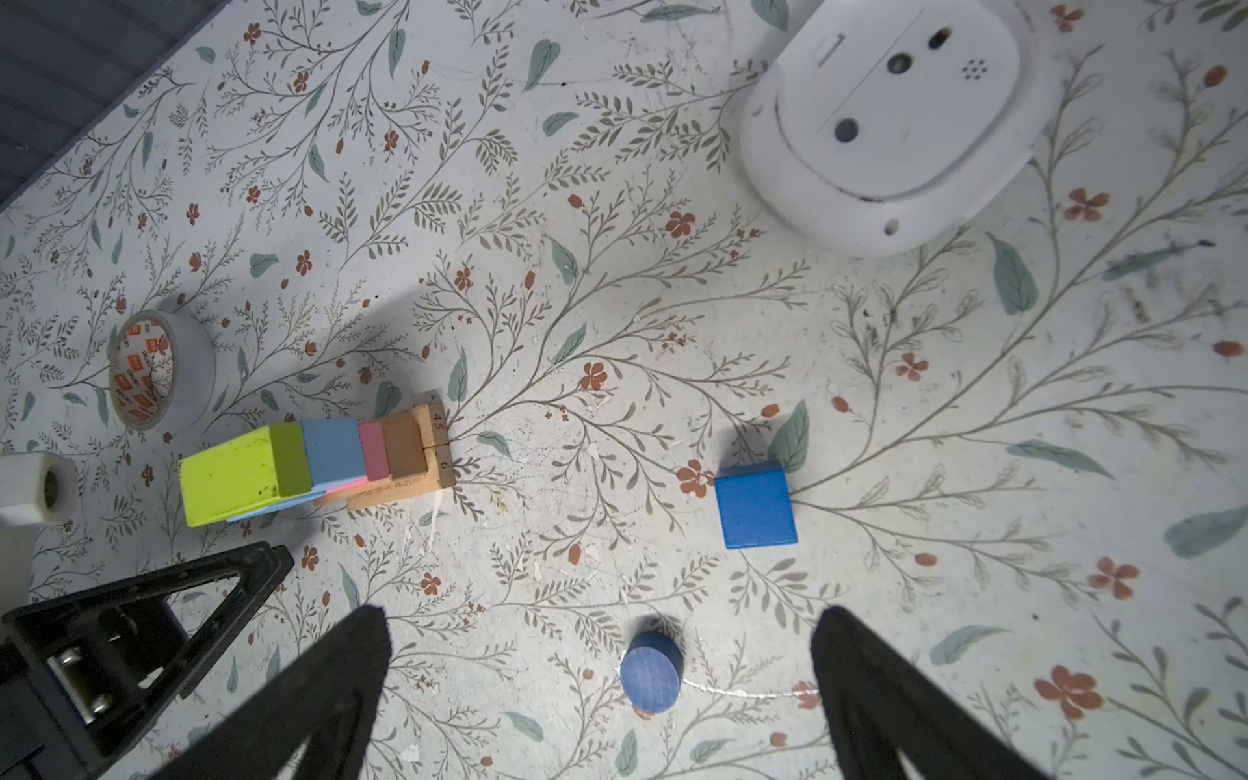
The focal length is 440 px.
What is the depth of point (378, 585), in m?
0.290
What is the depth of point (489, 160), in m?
0.277
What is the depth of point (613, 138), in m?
0.250
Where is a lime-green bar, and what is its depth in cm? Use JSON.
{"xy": [244, 475], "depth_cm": 18.5}
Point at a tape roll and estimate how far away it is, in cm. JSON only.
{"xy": [149, 383], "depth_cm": 37.9}
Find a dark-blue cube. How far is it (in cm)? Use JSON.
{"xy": [751, 489], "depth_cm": 19.0}
